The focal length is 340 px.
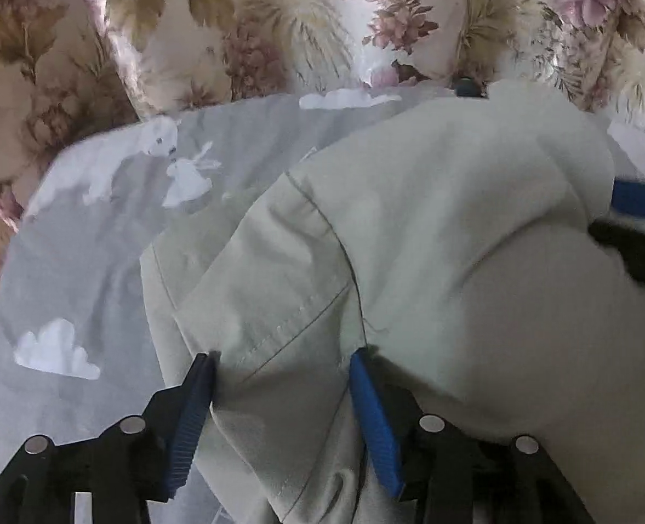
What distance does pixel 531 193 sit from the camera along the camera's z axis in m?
0.091

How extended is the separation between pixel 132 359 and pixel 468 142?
17.5 cm

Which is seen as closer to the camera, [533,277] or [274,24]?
[533,277]

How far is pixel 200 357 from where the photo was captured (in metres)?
0.106

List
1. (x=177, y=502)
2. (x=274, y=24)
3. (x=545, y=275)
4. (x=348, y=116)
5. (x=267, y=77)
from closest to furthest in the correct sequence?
(x=545, y=275) < (x=177, y=502) < (x=348, y=116) < (x=274, y=24) < (x=267, y=77)

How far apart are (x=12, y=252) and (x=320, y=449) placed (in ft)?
0.918

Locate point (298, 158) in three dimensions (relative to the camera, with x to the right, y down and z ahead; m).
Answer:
(-0.014, -0.068, 0.213)

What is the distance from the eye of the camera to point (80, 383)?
0.456 feet

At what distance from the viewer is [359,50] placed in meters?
0.246

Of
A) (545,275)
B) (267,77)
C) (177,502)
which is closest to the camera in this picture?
(545,275)

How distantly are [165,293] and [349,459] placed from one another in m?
0.094

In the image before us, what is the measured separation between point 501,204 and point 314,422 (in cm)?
9.2

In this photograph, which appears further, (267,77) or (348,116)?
(267,77)

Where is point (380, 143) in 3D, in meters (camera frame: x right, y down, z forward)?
(0.021, -0.041, 0.112)

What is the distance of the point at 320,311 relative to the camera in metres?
0.113

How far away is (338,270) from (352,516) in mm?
85

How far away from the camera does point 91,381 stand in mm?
140

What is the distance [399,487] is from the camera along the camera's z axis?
63 millimetres

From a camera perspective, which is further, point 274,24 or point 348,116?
point 274,24

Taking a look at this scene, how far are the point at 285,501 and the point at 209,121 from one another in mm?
261

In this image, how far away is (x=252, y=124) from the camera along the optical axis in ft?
0.778

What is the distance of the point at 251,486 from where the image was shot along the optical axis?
10.1 cm

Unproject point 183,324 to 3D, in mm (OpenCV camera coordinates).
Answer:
(-51, 23, 117)
